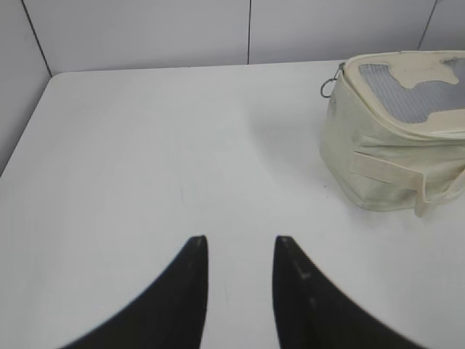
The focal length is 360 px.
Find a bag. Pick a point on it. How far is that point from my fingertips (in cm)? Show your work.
Where the fingertips would meet: at (241, 261), depth ≈ 12.0 cm
Bag: at (396, 153), depth ≈ 33.7 cm
Forward = object depth - fingertip depth = 33.7 - 12.0 = 21.7 cm
Right of the fingertips ≈ 15.0 cm
Down from the fingertips ≈ -4.3 cm
Distance = √(forward² + right² + down²) = √(21.7² + 15.0² + (-4.3)²) = 26.7 cm
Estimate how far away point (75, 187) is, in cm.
42.4
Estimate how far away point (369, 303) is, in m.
0.33
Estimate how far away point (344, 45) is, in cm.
67.3
